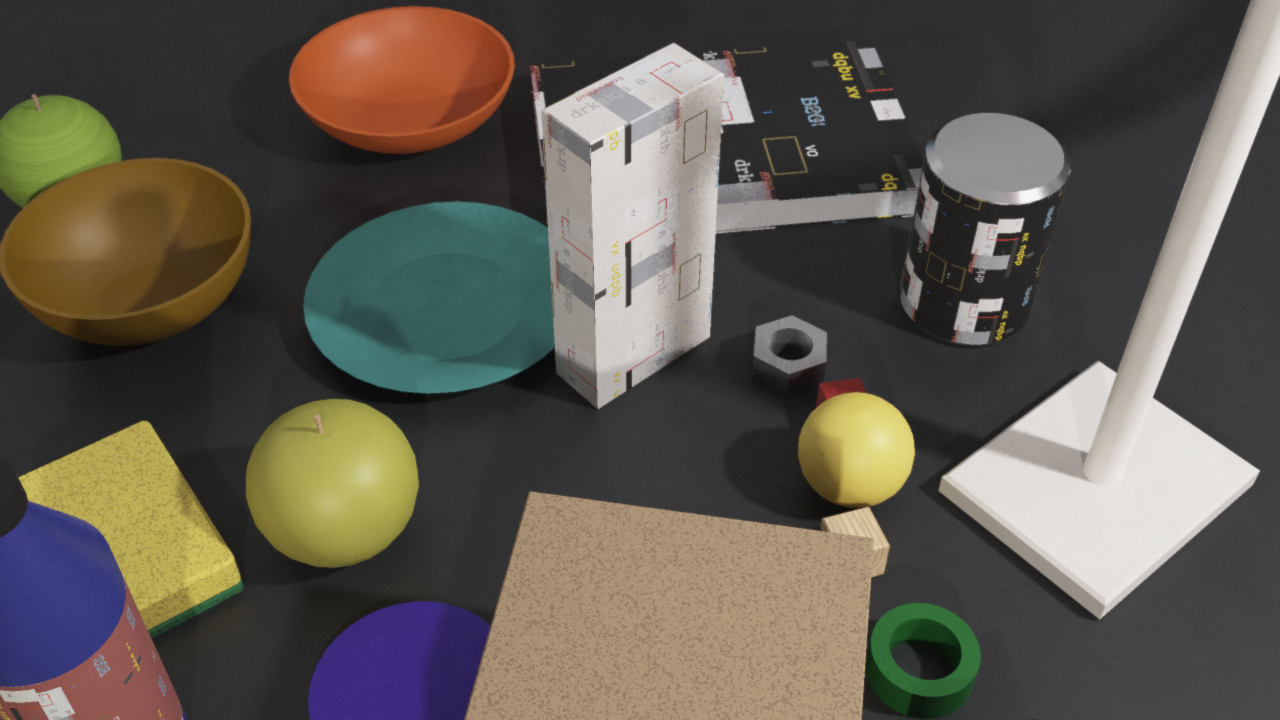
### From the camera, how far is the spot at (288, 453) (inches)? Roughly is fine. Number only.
25

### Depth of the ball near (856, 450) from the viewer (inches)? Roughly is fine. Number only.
26

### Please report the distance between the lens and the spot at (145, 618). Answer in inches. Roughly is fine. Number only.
25

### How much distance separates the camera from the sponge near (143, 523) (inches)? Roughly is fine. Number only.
26

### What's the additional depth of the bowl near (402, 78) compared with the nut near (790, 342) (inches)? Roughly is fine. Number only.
7

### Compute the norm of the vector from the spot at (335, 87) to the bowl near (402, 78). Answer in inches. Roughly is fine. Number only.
2

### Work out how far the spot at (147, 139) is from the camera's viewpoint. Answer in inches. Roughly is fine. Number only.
36

